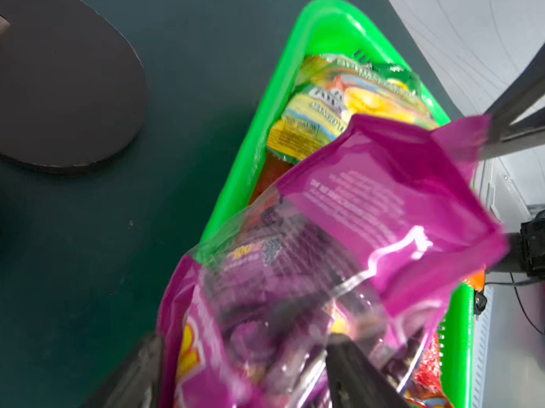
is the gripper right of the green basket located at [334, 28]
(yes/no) No
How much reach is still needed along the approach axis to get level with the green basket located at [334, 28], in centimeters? 20.4 cm
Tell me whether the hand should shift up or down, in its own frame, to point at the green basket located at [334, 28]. Up
